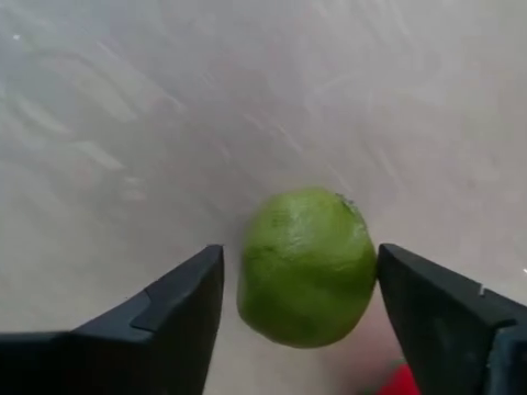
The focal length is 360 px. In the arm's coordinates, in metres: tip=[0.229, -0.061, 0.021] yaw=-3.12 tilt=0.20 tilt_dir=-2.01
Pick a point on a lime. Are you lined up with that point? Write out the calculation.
Lime: at (307, 257)
Going straight down, the gripper lands at: (308, 258)
Error right in the picture ≈ -0.001 m
Error up in the picture ≈ 0.002 m
Picture right, in the arm's axes = (cos(yaw), sin(yaw)) = (cos(-3.12), sin(-3.12)) = (-1.000, -0.022)
Picture up, in the arm's axes = (-sin(yaw), cos(yaw)) = (0.022, -1.000)
Move = error right · picture right + error up · picture up = -0.001 · (-1.000, -0.022) + 0.002 · (0.022, -1.000) = (0.001, -0.002) m
New position = tip + move = (0.229, -0.061) + (0.001, -0.002) = (0.230, -0.063) m
Length of the move = √(0.001² + (-0.002)²) = 0.002 m
Lined up (within 0.02 m)? 0.002 < 0.02, so yes
